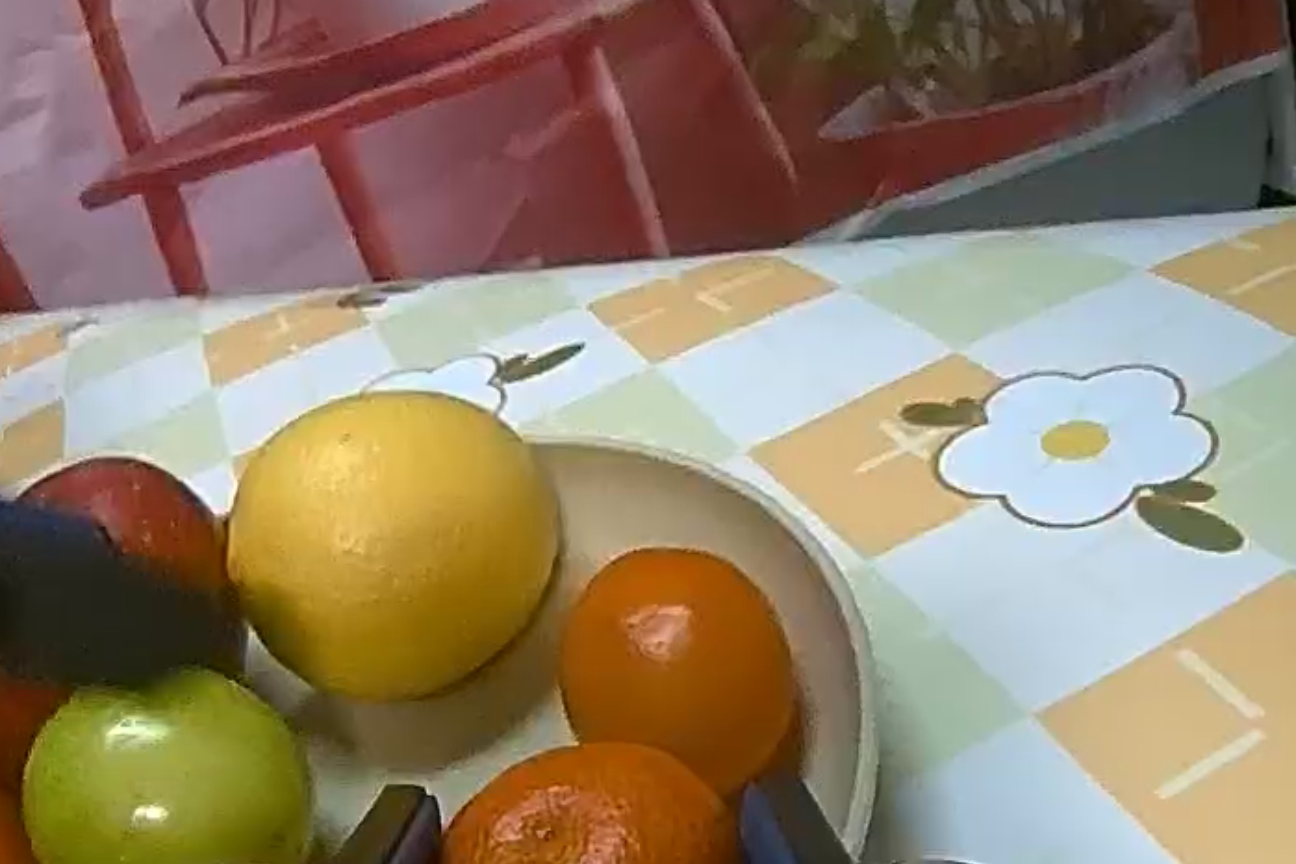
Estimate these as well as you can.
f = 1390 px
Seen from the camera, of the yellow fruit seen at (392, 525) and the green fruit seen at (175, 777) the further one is the yellow fruit.
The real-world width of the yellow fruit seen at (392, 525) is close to 58 millimeters.
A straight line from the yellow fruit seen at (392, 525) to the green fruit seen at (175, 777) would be 59 millimeters long.
